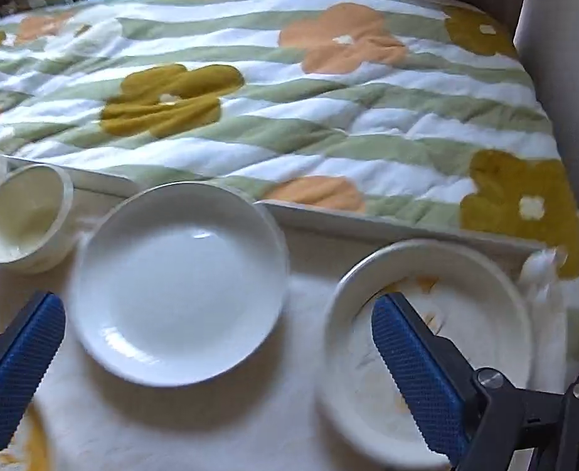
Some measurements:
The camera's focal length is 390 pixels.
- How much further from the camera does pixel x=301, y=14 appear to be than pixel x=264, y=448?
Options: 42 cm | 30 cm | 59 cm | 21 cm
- 59 cm
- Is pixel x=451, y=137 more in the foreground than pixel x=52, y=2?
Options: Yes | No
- Yes
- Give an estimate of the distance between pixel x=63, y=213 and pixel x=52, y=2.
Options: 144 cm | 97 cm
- 144 cm
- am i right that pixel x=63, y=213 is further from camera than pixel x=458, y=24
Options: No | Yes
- No
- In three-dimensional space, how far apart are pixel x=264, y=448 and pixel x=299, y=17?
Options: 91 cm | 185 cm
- 91 cm
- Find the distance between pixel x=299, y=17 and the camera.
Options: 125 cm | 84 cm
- 84 cm
